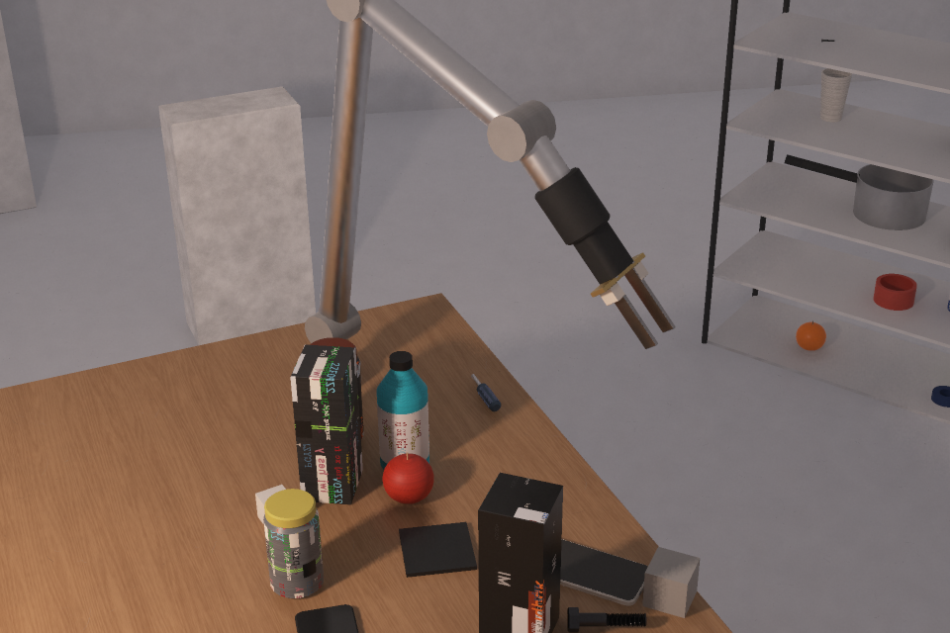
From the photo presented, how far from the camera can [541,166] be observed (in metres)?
1.58

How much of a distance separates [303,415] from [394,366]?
137 mm

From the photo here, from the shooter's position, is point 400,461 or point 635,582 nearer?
point 635,582

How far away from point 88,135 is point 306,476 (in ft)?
10.57

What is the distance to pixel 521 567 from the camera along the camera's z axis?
1.49 metres

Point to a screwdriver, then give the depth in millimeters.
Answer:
[487,395], 1976 millimeters

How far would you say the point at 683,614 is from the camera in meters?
1.60

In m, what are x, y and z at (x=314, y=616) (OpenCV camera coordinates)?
(-0.186, 0.348, 1.593)

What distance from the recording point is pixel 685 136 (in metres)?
4.64

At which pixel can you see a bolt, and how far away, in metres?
(602, 619), 1.572 metres

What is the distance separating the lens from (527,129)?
5.121 ft

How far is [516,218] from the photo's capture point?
13.491ft

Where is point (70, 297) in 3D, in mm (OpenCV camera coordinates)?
(-1091, -52, 3713)

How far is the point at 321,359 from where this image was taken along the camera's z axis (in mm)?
1729

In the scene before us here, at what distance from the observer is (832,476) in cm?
299.6

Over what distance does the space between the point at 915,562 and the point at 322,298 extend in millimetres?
1452

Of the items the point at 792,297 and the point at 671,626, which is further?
the point at 792,297

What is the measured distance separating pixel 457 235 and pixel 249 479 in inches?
88.08

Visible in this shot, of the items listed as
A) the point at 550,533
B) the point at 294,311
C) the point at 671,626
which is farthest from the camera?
the point at 294,311
